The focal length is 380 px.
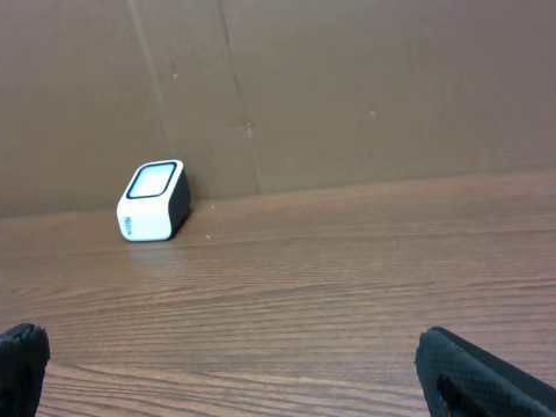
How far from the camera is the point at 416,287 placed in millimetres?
382

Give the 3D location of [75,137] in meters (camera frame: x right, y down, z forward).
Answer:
(-0.388, -0.137, 0.682)

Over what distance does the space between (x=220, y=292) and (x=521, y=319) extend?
0.281 meters

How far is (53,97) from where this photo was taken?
25.70 inches

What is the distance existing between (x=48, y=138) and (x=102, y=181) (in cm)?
13.5

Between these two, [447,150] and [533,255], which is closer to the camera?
[533,255]

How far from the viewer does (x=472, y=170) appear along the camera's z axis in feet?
1.923

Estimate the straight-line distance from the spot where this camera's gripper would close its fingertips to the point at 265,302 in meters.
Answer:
0.307

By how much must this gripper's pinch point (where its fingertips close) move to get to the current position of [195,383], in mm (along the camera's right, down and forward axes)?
(-61, 115, 219)

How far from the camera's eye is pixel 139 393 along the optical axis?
312 mm

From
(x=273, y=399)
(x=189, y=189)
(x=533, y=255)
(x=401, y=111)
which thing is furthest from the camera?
(x=189, y=189)

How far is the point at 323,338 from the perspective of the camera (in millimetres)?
340

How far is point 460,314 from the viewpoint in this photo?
34.3 centimetres

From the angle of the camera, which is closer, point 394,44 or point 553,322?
point 553,322

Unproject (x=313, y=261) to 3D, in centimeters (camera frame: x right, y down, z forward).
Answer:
(4.0, 6.2, 45.0)

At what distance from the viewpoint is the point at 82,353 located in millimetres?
365

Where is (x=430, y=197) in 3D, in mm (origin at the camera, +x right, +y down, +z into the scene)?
(209, -15, 545)

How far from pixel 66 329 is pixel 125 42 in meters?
0.444

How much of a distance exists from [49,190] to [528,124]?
0.861m

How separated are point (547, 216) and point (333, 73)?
320 mm

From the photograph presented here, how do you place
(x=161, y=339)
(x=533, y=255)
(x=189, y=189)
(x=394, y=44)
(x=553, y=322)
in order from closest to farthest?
(x=553, y=322) < (x=161, y=339) < (x=533, y=255) < (x=394, y=44) < (x=189, y=189)

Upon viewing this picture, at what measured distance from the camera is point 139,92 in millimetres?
617

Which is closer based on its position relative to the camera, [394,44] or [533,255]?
[533,255]

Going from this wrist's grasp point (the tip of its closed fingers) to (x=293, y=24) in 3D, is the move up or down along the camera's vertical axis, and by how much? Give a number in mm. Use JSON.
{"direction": "up", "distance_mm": 293}

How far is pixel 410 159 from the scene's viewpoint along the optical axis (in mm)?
593

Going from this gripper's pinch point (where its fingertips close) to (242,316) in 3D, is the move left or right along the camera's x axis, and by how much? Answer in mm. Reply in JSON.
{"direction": "left", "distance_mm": 27}

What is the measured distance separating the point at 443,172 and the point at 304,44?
0.282m
